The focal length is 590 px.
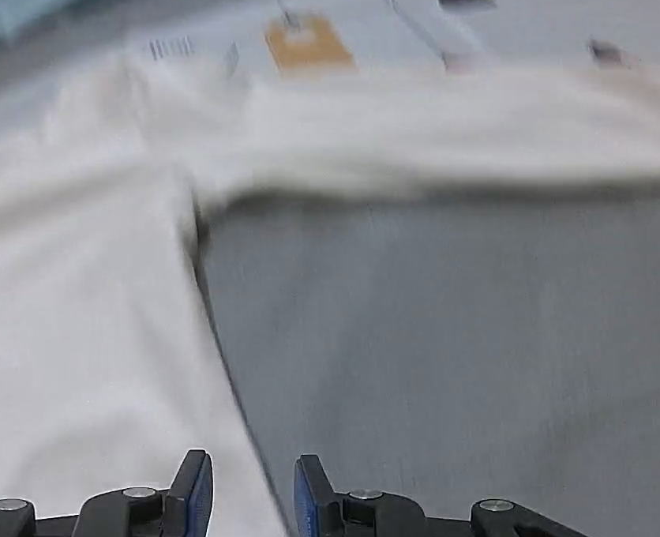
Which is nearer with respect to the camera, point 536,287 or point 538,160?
point 536,287

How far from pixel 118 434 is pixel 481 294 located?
185 mm

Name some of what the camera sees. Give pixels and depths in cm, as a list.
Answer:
- sleeve [534,136]: 36.0 cm

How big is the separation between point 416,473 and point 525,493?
0.151 feet

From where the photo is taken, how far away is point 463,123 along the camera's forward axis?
1.234 feet

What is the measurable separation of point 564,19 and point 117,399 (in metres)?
0.467

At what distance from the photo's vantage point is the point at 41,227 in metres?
0.369

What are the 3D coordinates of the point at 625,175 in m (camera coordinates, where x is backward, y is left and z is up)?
(-0.327, -0.181, 0.059)

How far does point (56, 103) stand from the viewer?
48.1 cm

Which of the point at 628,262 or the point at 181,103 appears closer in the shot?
the point at 628,262

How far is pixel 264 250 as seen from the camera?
0.321 m

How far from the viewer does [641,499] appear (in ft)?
0.674

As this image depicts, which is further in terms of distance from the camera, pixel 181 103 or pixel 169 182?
pixel 181 103

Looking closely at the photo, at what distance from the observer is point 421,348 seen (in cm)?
26.8

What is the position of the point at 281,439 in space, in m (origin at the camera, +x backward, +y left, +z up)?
(-0.246, 0.020, -0.073)

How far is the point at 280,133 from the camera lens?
39.4 cm

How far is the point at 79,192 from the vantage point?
387 mm

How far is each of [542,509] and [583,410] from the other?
0.050 m
